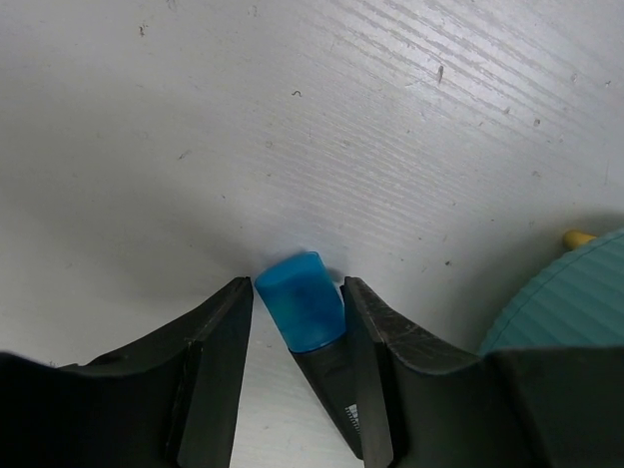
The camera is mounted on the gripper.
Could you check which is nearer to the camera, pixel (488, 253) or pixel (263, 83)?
Pixel (263, 83)
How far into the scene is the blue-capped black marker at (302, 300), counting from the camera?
14cm
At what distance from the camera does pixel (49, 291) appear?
14cm
